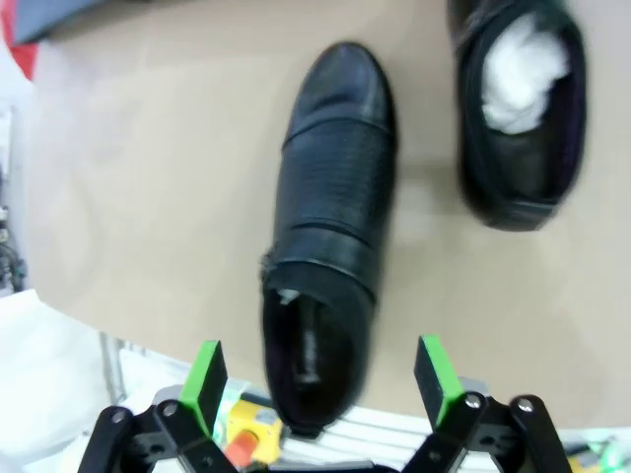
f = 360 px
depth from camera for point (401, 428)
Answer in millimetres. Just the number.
438

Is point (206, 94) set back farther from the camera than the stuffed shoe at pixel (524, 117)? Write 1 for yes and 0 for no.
1

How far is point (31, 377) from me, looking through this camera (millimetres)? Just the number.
1127

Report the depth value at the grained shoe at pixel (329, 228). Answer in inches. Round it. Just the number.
8

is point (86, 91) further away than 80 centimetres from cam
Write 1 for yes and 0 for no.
0

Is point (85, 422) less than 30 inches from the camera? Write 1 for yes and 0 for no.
0

